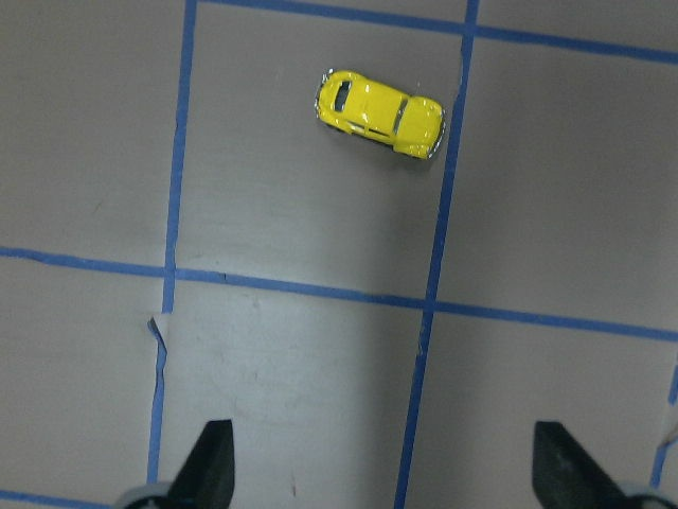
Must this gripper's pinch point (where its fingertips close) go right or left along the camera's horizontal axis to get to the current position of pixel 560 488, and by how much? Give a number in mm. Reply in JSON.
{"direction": "right", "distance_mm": 44}

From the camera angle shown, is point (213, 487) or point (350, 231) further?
point (350, 231)

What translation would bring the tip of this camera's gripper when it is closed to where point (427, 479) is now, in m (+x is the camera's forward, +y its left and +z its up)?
(0.317, -0.071, -0.159)

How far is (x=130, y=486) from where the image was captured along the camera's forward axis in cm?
48.1

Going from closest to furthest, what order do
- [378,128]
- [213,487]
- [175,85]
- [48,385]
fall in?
[213,487] < [378,128] < [175,85] < [48,385]

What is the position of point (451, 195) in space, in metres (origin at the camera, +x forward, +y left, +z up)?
(0.444, -0.099, 0.055)

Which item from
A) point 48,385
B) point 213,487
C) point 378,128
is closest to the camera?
point 213,487

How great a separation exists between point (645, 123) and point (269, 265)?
35.9cm

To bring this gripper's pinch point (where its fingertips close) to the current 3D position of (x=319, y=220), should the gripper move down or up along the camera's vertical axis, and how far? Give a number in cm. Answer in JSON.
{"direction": "up", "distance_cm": 9.1}

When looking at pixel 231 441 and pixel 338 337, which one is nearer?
pixel 231 441

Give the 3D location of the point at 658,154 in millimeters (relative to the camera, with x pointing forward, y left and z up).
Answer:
(437, -282, 91)

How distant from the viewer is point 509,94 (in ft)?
1.418

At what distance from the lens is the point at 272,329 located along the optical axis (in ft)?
1.511

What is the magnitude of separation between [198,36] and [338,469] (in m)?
0.419

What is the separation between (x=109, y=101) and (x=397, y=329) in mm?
331

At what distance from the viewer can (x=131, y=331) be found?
18.19 inches

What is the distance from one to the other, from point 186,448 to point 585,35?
1.721 ft

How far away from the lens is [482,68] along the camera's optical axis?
1.411 ft

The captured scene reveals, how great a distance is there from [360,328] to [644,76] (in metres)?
0.335

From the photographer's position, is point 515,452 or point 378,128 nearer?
point 378,128

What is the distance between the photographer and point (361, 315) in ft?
1.503

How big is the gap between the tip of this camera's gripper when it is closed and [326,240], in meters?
0.300

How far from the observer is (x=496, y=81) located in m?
0.431

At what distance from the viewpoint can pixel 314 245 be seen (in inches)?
17.74

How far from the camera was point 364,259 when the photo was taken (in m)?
0.452

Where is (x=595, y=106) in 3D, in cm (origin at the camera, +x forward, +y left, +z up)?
(43.2, -22.4, 13.2)

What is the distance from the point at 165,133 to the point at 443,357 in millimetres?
327
